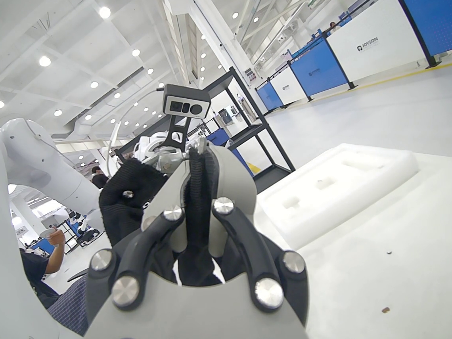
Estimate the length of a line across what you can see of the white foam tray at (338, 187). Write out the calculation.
True size ≈ 29.9 cm
Edge pixels: (275, 225), (392, 149)
Size in pixels = √((392 - 275)² + (225 - 149)²) = 140 px
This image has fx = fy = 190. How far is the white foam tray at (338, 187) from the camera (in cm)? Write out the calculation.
Depth = focal length × true size / size in pixels = 190 × 29.9 / 140 = 40.6 cm
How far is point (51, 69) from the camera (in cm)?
299.6
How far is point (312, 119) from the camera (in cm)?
302.3
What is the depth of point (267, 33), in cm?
506.1
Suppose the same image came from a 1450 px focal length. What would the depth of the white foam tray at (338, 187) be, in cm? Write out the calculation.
Depth = focal length × true size / size in pixels = 1450 × 29.9 / 140 = 309.7 cm
